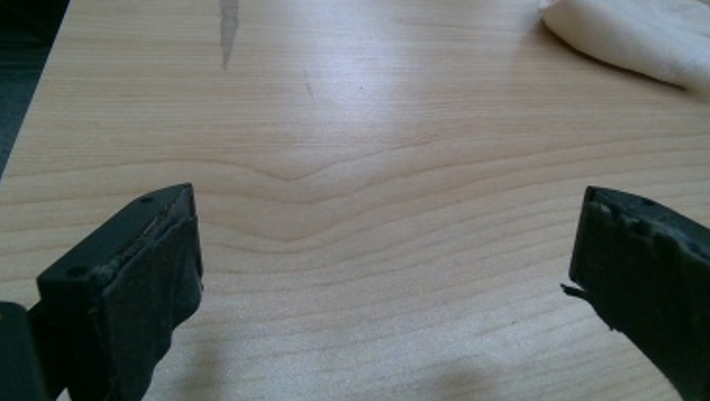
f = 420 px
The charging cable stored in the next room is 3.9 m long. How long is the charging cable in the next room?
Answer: 3.9 m long.
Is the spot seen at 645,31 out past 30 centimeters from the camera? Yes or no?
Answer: No.
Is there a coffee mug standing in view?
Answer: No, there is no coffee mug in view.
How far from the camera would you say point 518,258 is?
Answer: 14.0 centimeters.
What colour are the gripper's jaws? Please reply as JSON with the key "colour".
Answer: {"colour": "black"}
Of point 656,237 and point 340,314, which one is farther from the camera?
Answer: Point 340,314.
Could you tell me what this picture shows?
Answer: It shows two dark gripper jaws held open over a light wood-grain surface, with a piece of pale cloth-like material at the top right.
